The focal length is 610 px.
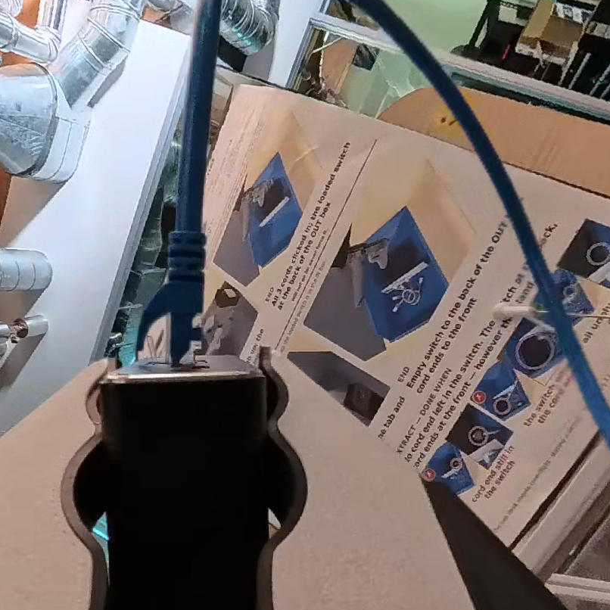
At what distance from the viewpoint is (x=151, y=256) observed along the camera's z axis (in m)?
3.900

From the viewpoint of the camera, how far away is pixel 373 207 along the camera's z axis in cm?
43.0

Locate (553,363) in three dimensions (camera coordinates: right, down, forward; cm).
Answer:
(13.0, 3.7, 36.2)

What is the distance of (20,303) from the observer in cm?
314.2

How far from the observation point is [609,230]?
0.360 meters

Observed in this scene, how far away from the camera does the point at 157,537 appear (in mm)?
97

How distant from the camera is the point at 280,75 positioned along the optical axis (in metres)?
4.064

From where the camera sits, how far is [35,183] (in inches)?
120.03

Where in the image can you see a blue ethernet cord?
[567, 318]

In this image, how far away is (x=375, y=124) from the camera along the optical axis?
1.424 feet

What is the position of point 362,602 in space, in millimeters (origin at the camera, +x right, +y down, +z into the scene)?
(7, 37, 72)

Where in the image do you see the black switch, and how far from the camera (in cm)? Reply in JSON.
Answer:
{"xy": [186, 515], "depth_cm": 9.8}
